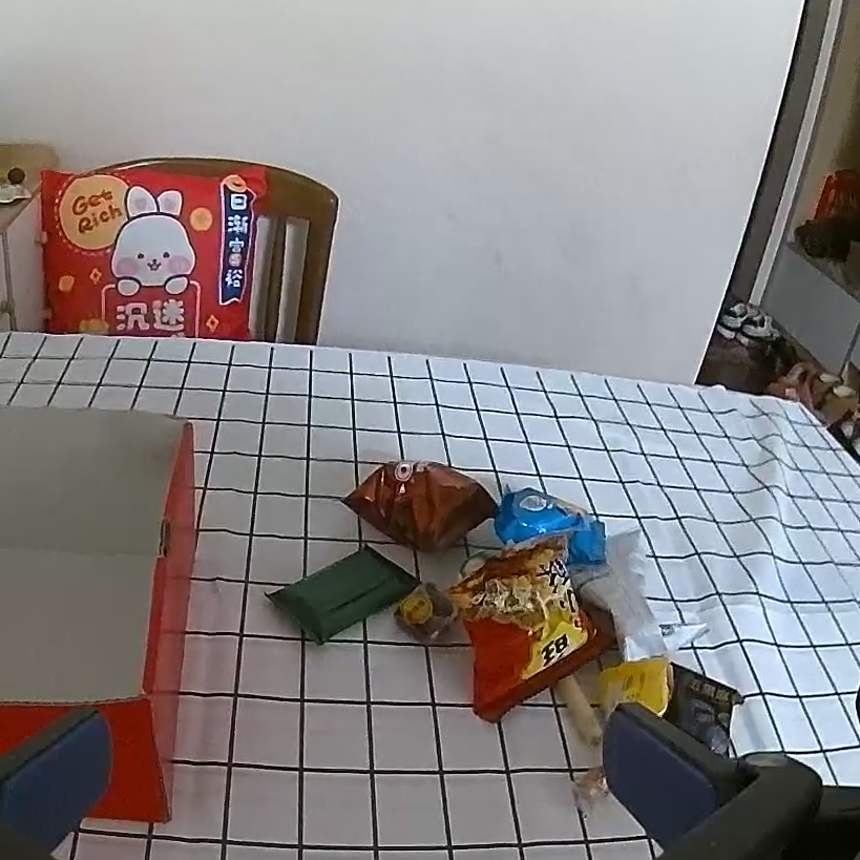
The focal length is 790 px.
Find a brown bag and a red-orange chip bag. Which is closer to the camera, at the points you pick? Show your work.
Brown bag: pixel (421, 504), depth ≈ 53.0 cm
Red-orange chip bag: pixel (526, 625), depth ≈ 43.5 cm
Compare the depths: 43.5 < 53.0
Closer to the camera: red-orange chip bag
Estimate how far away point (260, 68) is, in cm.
110.4
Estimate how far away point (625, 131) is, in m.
1.209
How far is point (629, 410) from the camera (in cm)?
75.3
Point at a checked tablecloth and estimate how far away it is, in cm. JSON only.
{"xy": [526, 394], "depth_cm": 74.8}
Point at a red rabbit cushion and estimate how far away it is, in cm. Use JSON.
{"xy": [153, 257], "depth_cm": 113.5}
